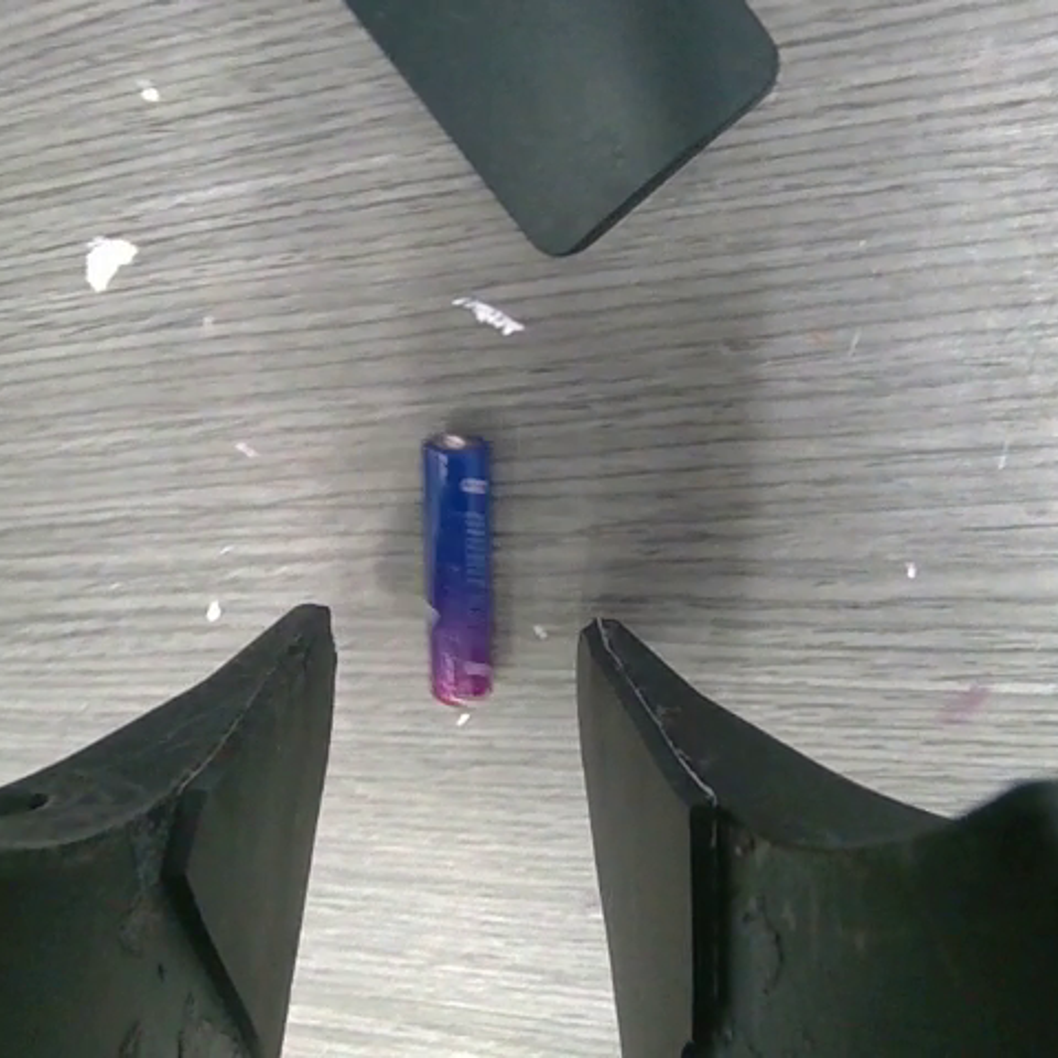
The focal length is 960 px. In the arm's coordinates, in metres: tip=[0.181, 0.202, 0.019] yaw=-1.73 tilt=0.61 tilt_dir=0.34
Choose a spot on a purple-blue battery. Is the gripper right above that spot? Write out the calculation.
Purple-blue battery: at (459, 563)
Going straight down, the gripper lands at: (460, 630)
Offset right in the image ~ 0.000 m
Offset up in the image ~ 0.012 m
Image right, in the arm's axes = (cos(yaw), sin(yaw)) = (cos(-1.73), sin(-1.73)) = (-0.159, -0.987)
Image up, in the arm's axes = (-sin(yaw), cos(yaw)) = (0.987, -0.159)
Move = offset right * image right + offset up * image up = 0.000 * (-0.159, -0.987) + 0.012 * (0.987, -0.159) = (0.012, -0.002) m
Target = tip + move = (0.181, 0.202) + (0.012, -0.002) = (0.193, 0.200) m
Distance to move = sqrt(0.012**2 + (-0.002)**2) = 0.012 m
Lined up (within 0.02 m)? 0.012 < 0.02, so yes
